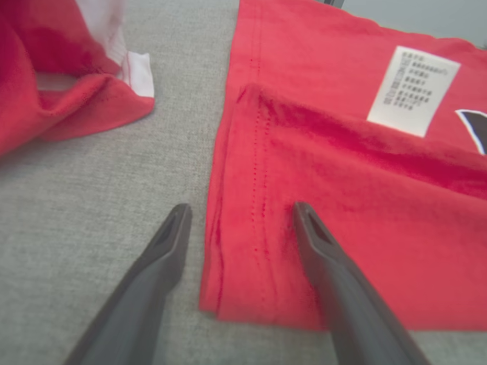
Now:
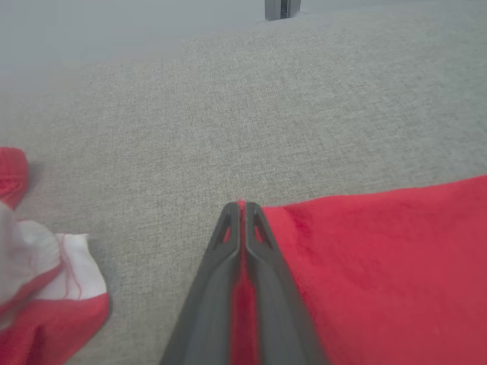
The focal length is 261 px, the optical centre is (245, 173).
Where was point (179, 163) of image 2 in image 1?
[226, 49]
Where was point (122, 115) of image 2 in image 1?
[183, 11]
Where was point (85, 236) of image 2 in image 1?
[147, 56]
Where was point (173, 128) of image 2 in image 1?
[226, 29]
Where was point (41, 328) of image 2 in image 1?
[108, 80]
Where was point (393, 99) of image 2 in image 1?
hidden
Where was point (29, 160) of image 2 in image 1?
hidden
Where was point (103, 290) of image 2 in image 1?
[152, 96]
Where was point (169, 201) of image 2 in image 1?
[214, 67]
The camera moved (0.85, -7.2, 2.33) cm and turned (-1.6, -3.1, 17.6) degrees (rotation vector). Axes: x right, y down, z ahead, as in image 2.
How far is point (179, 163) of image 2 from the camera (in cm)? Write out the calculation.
Match in image 1: (226, 49)
Lens distortion: small
With the camera's turn undone = (226, 49) rotated by (1.6, 3.1, -17.6) degrees = (202, 50)
Shift in y = 50 - 163 = -113 px
Pixels from centre = 50 - 173 = -123 px
Depth = (focal length * move down - pixels from centre * move ahead) / shift = (261 * (-7.2) - (-123) * 2.33) / (-113) = (-1879.2 - (-286.59)) / (-113) = -1592.61 / (-113) = 14.1 cm
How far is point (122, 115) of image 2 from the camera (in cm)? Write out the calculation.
Match in image 1: (183, 11)
Lens distortion: small
With the camera's turn undone = (183, 11) rotated by (1.6, 3.1, -17.6) degrees = (150, 28)
Shift in y = 28 - 115 = -87 px
Pixels from centre = 28 - 173 = -145 px
Depth = (focal length * move down - pixels from centre * move ahead) / shift = (261 * (-7.2) - (-145) * 2.33) / (-87) = (-1879.2 - (-337.85)) / (-87) = -1541.35 / (-87) = 17.7 cm
